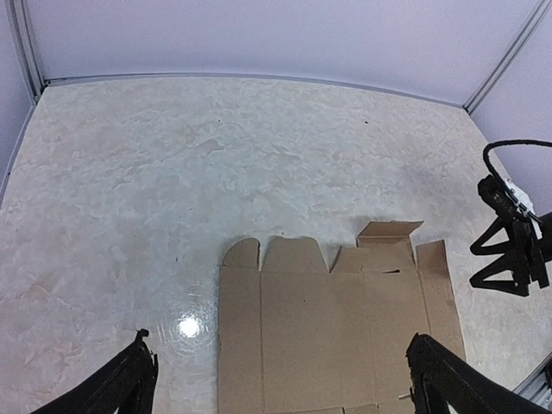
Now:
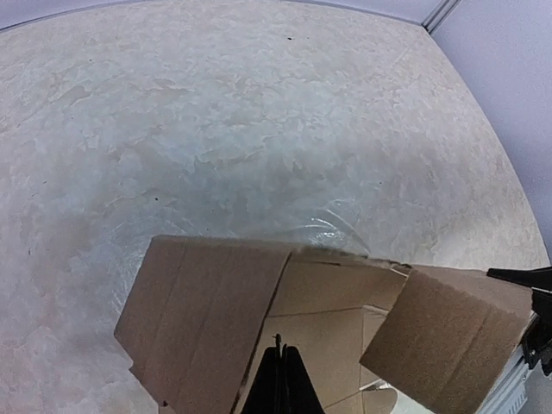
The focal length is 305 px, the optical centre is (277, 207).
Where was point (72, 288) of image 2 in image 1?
[214, 290]
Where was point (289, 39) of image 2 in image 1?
[366, 122]
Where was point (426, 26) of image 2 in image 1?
[466, 108]
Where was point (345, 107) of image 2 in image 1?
[408, 179]
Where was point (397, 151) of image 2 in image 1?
[445, 213]
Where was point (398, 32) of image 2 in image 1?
[444, 115]
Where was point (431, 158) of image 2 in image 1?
[471, 219]
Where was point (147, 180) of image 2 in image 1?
[275, 219]
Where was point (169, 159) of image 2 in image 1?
[290, 206]
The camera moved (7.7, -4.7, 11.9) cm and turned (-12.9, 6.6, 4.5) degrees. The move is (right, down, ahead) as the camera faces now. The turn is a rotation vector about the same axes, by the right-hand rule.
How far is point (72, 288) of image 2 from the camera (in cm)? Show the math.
Same point in image 1: (214, 290)
Lens distortion: too large to triangulate
Estimated depth ≈ 22.5 cm
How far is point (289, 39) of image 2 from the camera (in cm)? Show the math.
Same point in image 1: (366, 122)
Lens distortion: too large to triangulate
Estimated depth ≈ 43.2 cm
